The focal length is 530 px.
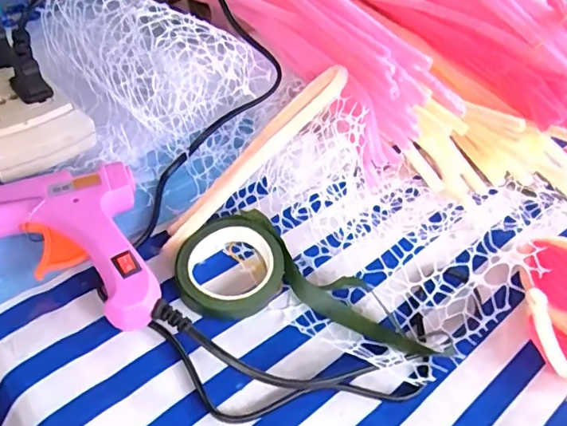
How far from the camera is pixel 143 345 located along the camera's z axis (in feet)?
0.864

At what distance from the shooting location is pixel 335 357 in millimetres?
280

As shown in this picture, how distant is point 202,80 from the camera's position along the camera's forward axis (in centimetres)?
33.8

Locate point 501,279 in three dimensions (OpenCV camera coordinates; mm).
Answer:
(123, 38, 303)

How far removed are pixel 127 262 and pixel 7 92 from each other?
145 millimetres

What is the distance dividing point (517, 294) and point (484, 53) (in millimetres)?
162

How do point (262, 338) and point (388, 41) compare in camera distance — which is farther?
point (388, 41)

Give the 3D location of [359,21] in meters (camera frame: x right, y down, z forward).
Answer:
(0.045, -0.115, 0.318)

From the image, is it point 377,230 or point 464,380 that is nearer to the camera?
point 464,380

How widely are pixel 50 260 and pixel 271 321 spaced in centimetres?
12.2

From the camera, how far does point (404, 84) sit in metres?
0.307

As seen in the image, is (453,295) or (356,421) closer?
(356,421)

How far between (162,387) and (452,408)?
14.8 cm

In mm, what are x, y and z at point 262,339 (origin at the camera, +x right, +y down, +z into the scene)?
(-11, 68, 282)

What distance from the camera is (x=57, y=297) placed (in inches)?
10.66

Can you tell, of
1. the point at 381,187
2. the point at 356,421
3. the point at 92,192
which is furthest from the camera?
the point at 381,187

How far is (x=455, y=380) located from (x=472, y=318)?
37 mm

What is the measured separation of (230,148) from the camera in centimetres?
35.1

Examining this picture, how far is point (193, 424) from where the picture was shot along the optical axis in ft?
0.801

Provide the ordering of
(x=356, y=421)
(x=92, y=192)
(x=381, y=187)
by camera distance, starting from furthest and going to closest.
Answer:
(x=381, y=187), (x=92, y=192), (x=356, y=421)

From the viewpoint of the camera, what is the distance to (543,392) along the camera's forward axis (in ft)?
0.946

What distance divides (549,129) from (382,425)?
0.211m

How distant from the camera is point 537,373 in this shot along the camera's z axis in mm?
295
